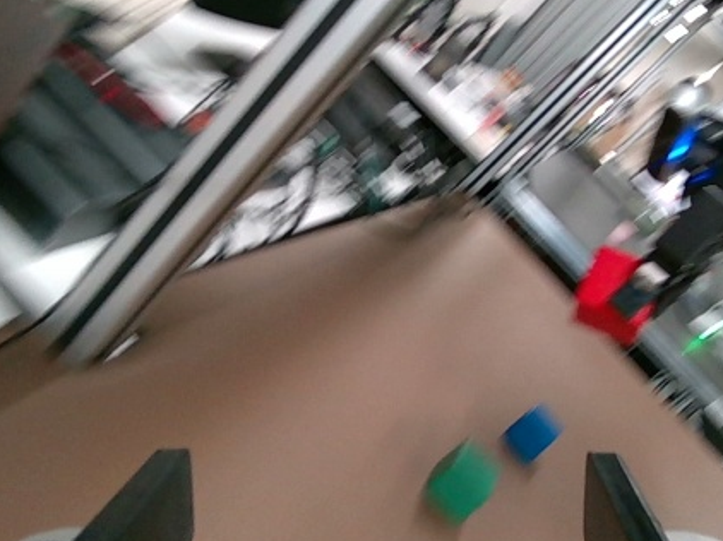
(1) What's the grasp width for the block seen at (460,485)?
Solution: 7.3 cm
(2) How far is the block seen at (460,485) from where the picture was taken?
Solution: 66.4 cm
